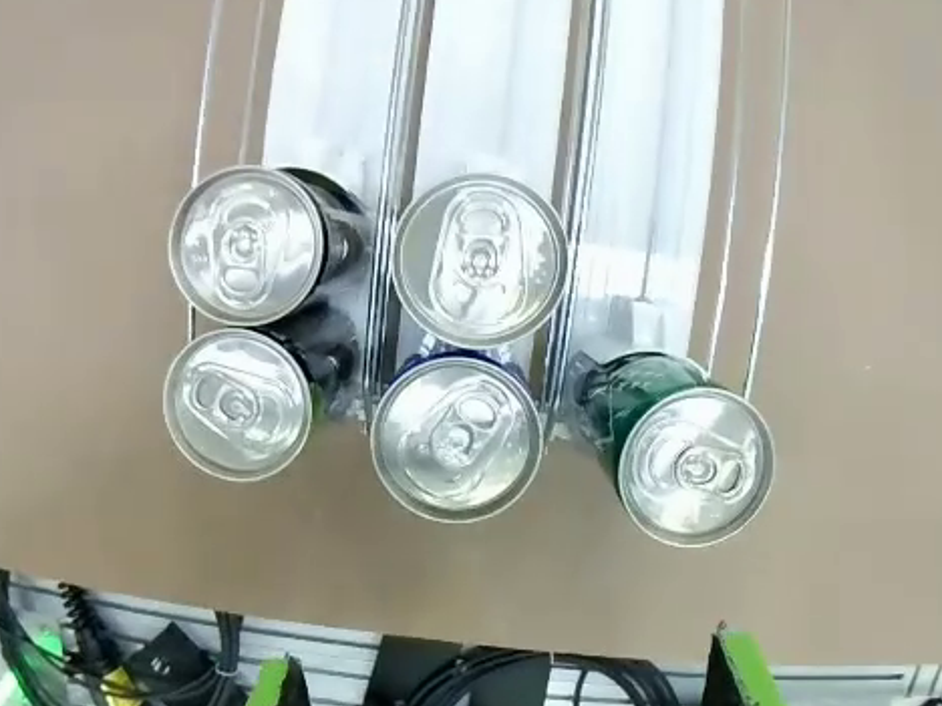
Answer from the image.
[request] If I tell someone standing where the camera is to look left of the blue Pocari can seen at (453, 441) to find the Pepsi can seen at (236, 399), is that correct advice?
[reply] Yes
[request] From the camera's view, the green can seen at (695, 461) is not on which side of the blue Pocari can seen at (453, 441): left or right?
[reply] Left
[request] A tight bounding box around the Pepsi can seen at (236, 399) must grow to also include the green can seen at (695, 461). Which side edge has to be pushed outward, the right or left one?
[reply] Right
